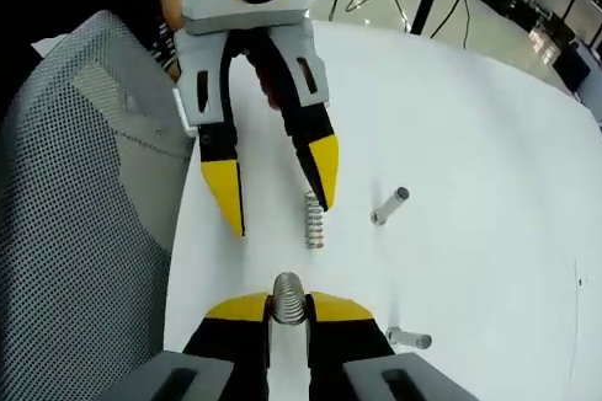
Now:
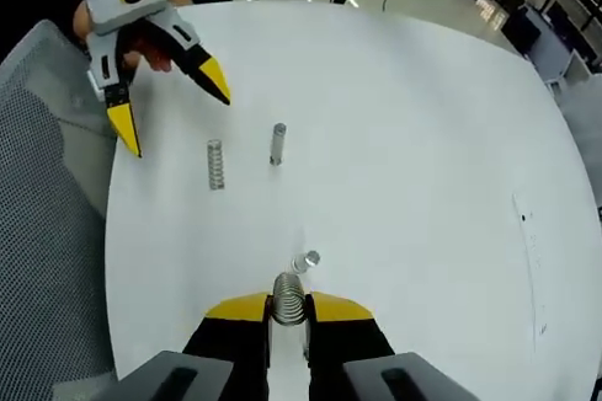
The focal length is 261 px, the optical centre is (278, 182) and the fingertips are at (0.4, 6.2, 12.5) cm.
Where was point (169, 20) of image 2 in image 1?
[298, 46]
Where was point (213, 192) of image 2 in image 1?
[309, 250]
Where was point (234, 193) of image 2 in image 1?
[332, 254]
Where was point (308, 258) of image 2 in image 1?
[419, 343]
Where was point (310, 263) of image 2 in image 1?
[420, 348]
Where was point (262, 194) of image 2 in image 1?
[363, 258]
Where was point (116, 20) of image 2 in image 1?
[222, 19]
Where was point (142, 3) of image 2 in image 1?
[268, 6]
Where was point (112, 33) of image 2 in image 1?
[217, 36]
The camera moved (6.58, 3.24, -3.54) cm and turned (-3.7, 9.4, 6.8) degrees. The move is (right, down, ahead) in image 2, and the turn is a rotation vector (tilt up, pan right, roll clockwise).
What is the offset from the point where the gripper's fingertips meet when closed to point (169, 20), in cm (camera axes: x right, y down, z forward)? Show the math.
Same point in image 1: (298, 46)
Lens distortion: too large to triangulate
Estimated depth: about 20.3 cm
Right of the camera: about -10.6 cm
Down from the camera: about -15.9 cm
From the fingertips = (right, down, depth) - fingertips = (-10.6, -15.9, 20.3) - (0.4, 6.2, 12.5) = (-11.0, -22.1, 7.8) cm
Between the fingers? no
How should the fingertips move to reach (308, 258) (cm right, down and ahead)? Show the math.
Same point in image 1: (419, 343)
Lens distortion: too large to triangulate
Estimated depth: about 18.7 cm
Right of the camera: about 2.2 cm
Down from the camera: about 5.7 cm
From the fingertips = (right, down, depth) - fingertips = (2.2, 5.7, 18.7) - (0.4, 6.2, 12.5) = (1.8, -0.5, 6.2) cm
Between the fingers? no
